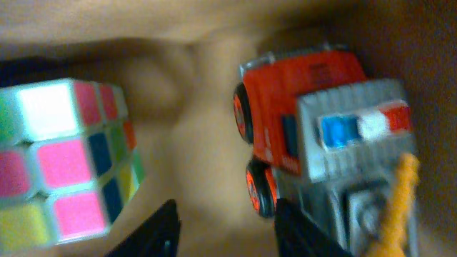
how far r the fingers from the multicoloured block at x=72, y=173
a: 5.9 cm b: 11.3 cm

a

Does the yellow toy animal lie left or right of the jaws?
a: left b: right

b

